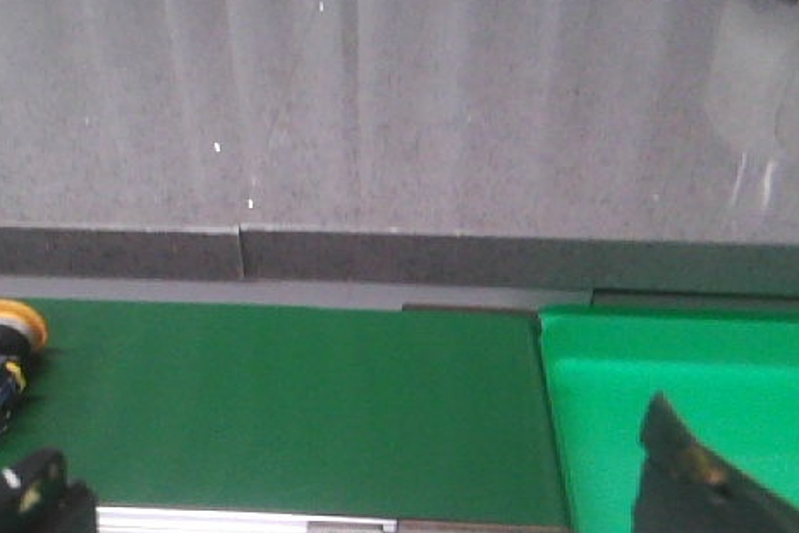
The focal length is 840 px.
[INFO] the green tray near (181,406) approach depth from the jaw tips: 28.1 cm
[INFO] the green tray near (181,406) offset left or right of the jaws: Left 8.7 cm
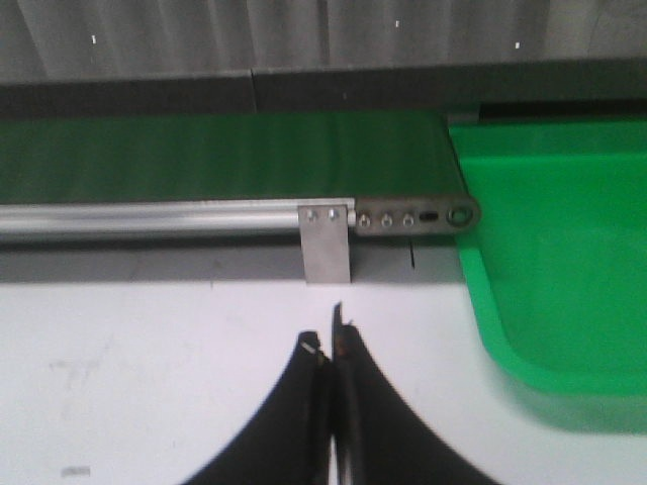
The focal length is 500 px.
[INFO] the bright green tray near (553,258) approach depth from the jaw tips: 25.2 cm
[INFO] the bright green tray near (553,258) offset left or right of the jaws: Right 17.2 cm
